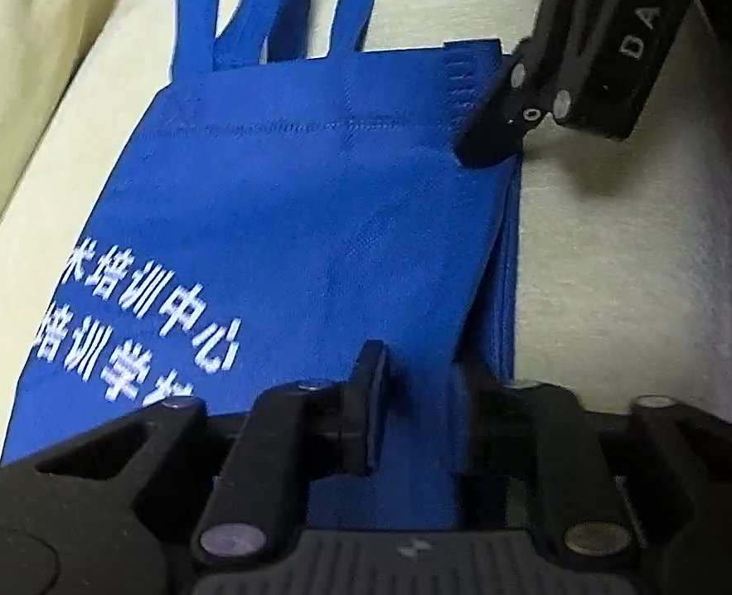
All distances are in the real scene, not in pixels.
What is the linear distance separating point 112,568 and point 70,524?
1.0cm

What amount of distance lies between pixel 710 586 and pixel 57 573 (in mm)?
67

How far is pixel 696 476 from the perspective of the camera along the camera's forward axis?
0.232 feet

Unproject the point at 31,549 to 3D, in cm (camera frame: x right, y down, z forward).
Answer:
(-3.8, 2.9, 5.9)

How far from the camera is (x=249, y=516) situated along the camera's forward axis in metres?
0.070

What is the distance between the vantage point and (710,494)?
0.214ft

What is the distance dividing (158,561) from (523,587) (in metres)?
0.037

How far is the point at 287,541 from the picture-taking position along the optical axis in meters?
0.067

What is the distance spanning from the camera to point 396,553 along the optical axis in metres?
0.064

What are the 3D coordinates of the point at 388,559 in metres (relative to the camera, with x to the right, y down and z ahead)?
(0.002, 0.028, 0.062)

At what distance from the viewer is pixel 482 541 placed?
0.215ft

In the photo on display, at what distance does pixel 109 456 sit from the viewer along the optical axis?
0.087 m

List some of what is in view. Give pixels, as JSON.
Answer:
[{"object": "blue shopping bag", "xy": [293, 188]}]

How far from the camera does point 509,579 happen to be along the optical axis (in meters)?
0.058
